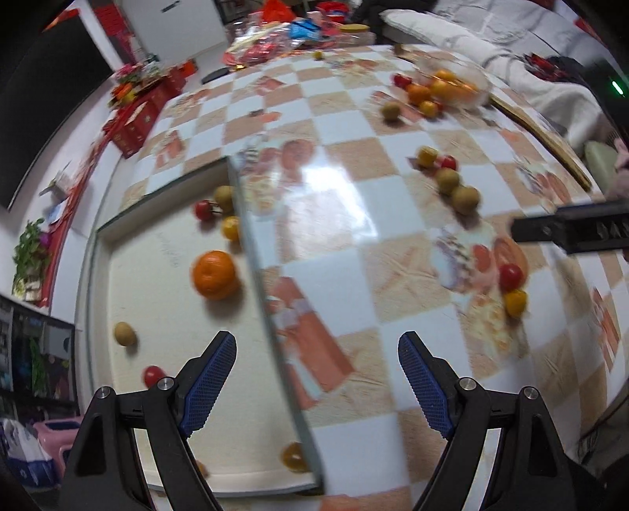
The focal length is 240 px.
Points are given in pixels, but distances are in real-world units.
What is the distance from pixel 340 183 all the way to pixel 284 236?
0.248 ft

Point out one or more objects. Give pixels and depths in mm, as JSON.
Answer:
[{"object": "shallow white tray", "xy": [165, 252], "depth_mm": 220}]

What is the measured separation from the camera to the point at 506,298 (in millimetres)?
151

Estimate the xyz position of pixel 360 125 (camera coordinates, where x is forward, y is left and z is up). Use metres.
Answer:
(0.256, -0.052, 0.174)

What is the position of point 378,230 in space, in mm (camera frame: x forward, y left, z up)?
(200, -52, 33)

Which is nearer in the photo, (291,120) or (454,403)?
(454,403)

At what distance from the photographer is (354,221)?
0.206 m

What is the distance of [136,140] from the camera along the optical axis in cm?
134.6

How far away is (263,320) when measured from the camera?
184 millimetres

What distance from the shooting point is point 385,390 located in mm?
153

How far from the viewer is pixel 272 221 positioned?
219 millimetres

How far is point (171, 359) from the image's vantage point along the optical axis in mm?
176

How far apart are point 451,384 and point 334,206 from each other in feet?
0.584

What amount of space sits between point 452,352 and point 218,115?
0.451 metres

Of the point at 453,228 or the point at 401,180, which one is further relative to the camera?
the point at 401,180

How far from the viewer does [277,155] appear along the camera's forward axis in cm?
25.5

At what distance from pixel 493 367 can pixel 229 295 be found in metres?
0.225

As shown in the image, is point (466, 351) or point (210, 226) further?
point (210, 226)
